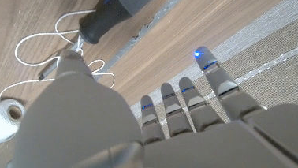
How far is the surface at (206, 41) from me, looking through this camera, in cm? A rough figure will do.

Approximately 41 centimetres.

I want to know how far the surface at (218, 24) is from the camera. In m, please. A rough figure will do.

Approximately 0.36 metres.

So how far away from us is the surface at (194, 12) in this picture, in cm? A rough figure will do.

Approximately 30 centimetres.

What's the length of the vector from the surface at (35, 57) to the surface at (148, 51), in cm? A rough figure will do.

Approximately 19 centimetres.

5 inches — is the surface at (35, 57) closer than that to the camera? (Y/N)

N.

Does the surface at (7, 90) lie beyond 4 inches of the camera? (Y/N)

Y.

